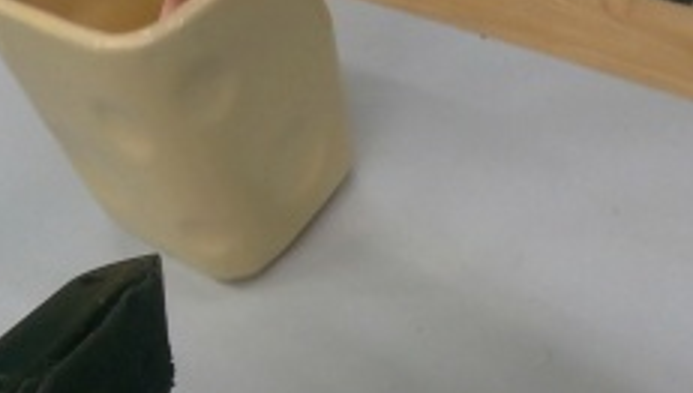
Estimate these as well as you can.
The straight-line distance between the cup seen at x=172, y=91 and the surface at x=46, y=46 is 4 cm.
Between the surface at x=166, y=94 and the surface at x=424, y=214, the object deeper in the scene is the surface at x=424, y=214.
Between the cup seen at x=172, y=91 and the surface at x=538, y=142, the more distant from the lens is the surface at x=538, y=142.
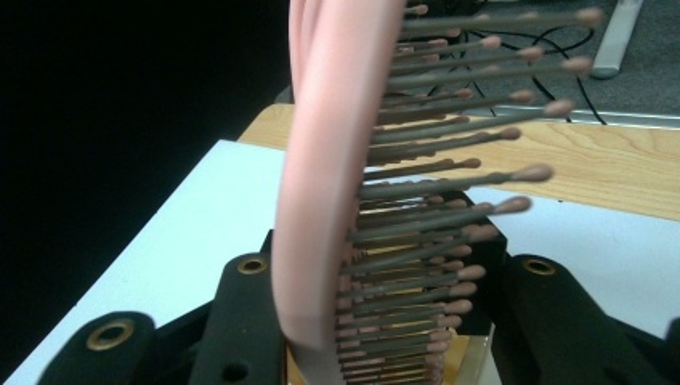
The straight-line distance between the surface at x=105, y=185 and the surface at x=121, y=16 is 40 cm.
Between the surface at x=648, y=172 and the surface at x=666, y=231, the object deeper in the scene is the surface at x=648, y=172.
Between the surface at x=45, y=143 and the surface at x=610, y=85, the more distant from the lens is the surface at x=610, y=85.
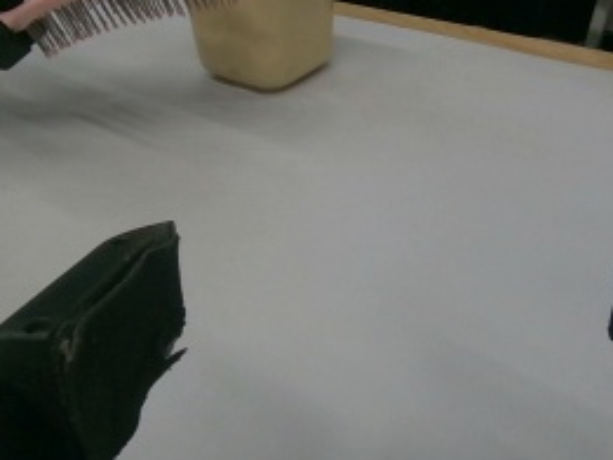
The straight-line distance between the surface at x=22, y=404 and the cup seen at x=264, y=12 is 30 cm.
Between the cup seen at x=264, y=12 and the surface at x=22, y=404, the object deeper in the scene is the cup seen at x=264, y=12.
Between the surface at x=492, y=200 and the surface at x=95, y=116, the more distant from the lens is the surface at x=95, y=116.
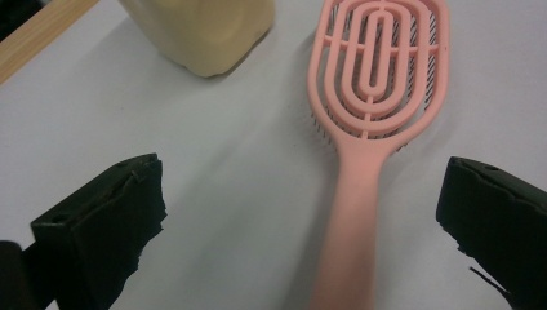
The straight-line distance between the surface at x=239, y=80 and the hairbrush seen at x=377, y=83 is 10 cm.
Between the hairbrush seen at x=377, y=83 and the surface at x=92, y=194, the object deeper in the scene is the hairbrush seen at x=377, y=83.
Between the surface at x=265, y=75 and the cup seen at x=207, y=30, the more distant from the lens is the surface at x=265, y=75.
